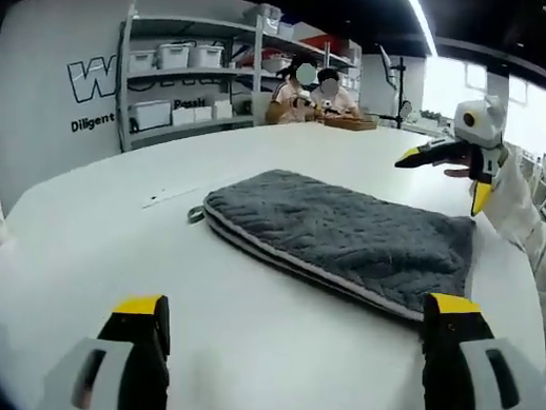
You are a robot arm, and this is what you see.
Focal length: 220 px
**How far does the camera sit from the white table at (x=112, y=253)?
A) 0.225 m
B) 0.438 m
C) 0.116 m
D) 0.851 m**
A

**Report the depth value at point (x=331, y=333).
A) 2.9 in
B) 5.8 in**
B

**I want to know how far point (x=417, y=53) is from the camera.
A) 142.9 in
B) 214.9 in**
A

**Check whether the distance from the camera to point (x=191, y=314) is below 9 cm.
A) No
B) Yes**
A

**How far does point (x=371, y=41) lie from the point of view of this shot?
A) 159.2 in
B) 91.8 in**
A

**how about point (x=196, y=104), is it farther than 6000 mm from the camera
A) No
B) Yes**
A

